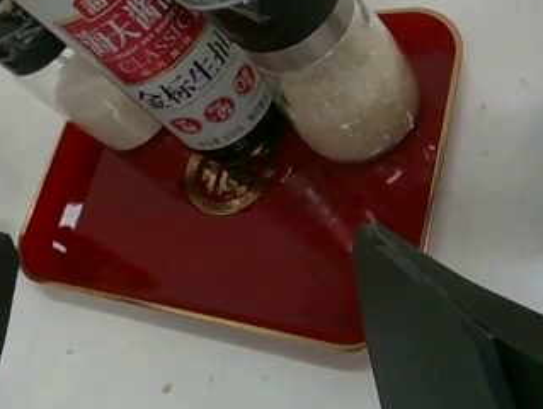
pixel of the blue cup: Not in this picture
point <305, 406> camera depth (metres): 0.296
tray pixel: <218, 236>
